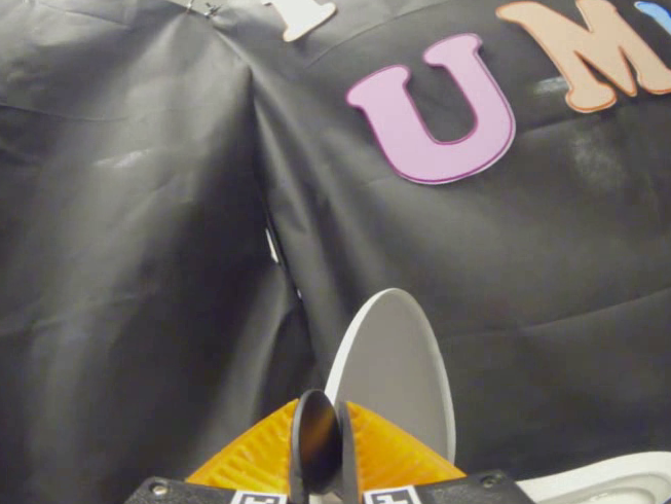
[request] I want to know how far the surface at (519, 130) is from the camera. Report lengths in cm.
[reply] Close to 47.4 cm.
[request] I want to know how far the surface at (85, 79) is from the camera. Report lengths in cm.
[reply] Close to 42.1 cm.
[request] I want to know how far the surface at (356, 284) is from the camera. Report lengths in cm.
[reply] Close to 61.8 cm.
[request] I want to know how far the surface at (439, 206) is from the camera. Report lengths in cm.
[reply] Close to 56.0 cm.
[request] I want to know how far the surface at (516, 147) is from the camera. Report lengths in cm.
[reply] Close to 48.1 cm.
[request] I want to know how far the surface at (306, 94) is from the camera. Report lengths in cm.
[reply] Close to 71.4 cm.
